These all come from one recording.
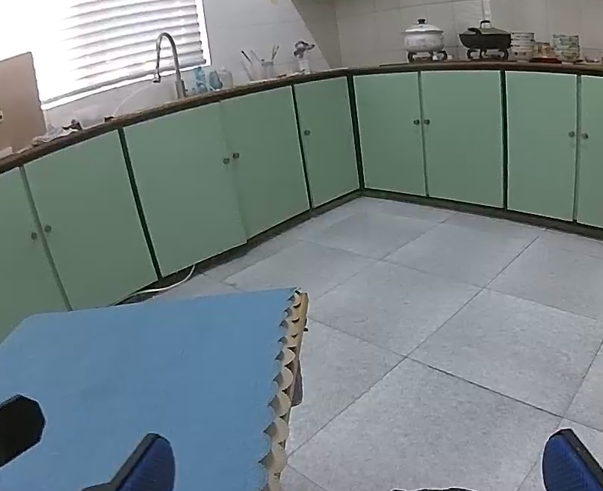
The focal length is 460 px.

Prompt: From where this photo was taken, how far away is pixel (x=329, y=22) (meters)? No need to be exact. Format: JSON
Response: {"value_m": 3.0}

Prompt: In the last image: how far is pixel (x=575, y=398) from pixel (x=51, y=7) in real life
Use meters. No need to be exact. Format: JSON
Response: {"value_m": 2.7}

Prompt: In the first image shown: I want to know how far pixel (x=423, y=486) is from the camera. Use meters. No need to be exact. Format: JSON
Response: {"value_m": 0.8}

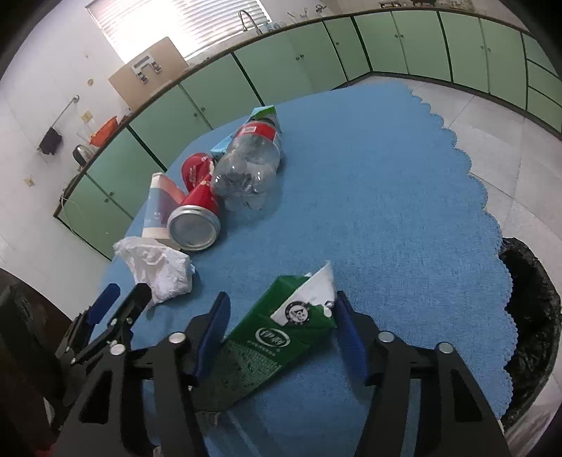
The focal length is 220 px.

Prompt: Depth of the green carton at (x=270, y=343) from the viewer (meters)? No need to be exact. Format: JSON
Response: {"value_m": 0.1}

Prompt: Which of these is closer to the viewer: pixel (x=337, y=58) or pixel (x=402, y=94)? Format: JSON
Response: {"value": "pixel (x=402, y=94)"}

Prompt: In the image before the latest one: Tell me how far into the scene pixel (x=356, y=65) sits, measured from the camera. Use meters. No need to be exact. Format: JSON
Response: {"value_m": 3.1}

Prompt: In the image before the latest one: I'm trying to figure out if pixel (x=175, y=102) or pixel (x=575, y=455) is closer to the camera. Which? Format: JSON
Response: {"value": "pixel (x=575, y=455)"}

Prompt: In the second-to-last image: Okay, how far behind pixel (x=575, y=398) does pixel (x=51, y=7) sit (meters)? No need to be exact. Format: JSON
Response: {"value_m": 0.9}

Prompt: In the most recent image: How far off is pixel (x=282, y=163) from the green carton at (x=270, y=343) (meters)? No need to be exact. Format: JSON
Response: {"value_m": 0.2}

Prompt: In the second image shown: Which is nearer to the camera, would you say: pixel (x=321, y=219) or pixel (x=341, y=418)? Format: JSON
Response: {"value": "pixel (x=341, y=418)"}

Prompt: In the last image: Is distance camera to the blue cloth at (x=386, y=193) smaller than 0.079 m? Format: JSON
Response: {"value": false}

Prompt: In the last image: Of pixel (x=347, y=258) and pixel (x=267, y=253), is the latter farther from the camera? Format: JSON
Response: {"value": true}

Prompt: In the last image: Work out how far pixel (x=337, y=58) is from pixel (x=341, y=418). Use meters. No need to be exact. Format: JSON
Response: {"value_m": 2.2}

